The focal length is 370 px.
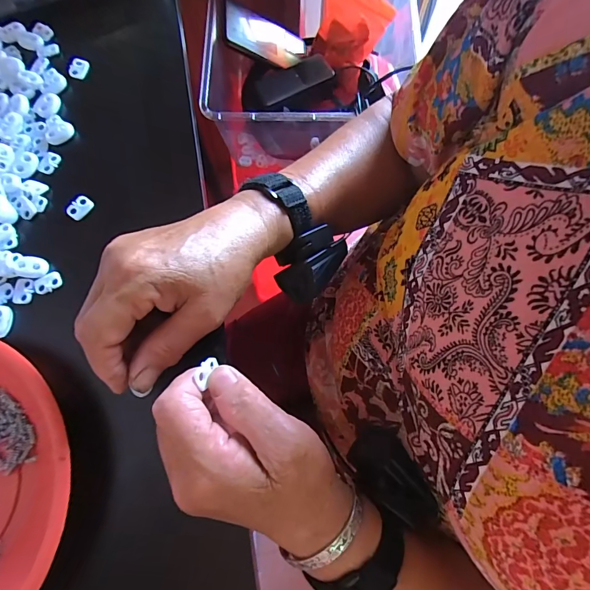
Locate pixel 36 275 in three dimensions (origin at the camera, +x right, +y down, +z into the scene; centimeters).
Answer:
(-18.5, -1.4, 26.6)

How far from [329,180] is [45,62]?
0.879ft

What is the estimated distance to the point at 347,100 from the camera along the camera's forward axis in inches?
25.94

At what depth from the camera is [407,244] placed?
21.8cm

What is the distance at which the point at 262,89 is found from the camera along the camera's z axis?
598 millimetres

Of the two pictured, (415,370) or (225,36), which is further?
(225,36)

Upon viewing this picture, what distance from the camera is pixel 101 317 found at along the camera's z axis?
0.629ft

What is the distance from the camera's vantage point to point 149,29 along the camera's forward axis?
37.0 centimetres

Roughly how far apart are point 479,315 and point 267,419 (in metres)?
0.12

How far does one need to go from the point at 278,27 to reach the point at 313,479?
0.71 meters

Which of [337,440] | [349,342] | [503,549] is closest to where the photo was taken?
[503,549]

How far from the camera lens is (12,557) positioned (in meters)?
0.22

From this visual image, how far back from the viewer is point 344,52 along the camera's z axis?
63.8 cm

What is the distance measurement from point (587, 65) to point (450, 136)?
0.302ft

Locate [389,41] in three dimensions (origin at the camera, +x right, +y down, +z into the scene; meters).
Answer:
(0.162, -0.435, 0.636)

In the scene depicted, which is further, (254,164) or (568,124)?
(254,164)

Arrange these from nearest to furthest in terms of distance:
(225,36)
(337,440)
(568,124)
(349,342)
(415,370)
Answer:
(568,124) < (415,370) < (349,342) < (337,440) < (225,36)

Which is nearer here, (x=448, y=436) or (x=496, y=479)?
(x=496, y=479)

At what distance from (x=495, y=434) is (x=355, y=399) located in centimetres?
12.3

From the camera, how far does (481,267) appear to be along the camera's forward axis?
0.586ft

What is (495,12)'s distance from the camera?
19.0cm

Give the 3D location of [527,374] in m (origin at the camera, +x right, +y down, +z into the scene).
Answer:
(0.102, 0.035, 0.163)

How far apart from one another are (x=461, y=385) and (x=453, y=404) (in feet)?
0.04
